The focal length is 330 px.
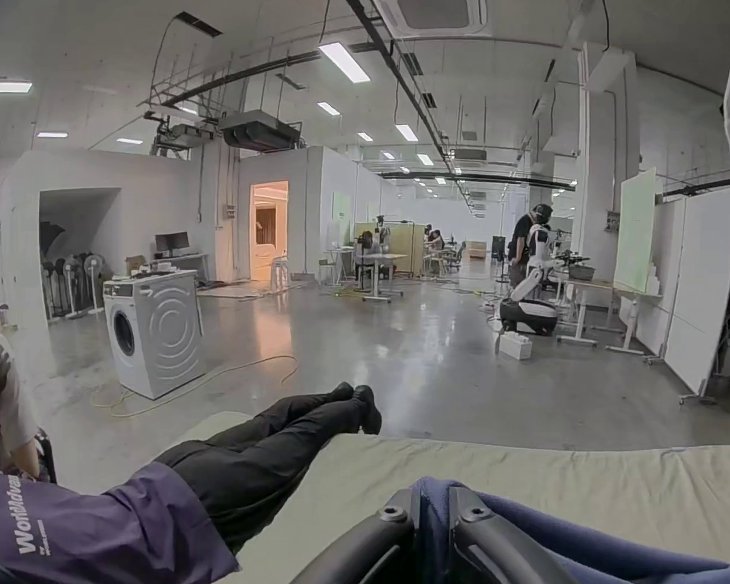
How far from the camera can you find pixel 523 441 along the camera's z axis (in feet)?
5.217

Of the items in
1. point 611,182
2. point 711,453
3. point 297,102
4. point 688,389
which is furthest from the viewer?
point 297,102

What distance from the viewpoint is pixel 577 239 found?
4.924m

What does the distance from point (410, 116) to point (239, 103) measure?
3.639 m

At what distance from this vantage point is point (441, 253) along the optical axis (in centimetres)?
678.7

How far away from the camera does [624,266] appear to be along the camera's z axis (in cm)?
328.9

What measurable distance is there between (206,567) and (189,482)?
0.586 ft

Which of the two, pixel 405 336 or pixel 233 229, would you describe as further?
pixel 233 229

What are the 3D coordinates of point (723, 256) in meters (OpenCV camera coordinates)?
(2.673, -0.429, 1.544)

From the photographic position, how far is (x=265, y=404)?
84.29 inches

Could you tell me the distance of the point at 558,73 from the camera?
4.688 meters

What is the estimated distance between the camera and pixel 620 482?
59.9 centimetres

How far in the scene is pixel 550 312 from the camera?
3519 millimetres

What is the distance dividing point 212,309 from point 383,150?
505.4cm

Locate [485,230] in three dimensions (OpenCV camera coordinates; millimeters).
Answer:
(2554, -1399, 6931)

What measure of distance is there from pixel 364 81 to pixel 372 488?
5.348 metres

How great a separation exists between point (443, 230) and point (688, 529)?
23.292 ft

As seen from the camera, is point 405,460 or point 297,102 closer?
point 405,460

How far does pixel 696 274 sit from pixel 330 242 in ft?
20.924

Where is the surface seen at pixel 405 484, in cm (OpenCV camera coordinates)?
(8.5, 47.4, 73.4)

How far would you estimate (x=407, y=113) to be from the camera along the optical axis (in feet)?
22.265

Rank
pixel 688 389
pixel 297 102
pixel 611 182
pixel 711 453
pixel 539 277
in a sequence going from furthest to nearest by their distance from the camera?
pixel 297 102 → pixel 611 182 → pixel 539 277 → pixel 688 389 → pixel 711 453

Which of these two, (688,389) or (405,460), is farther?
(688,389)
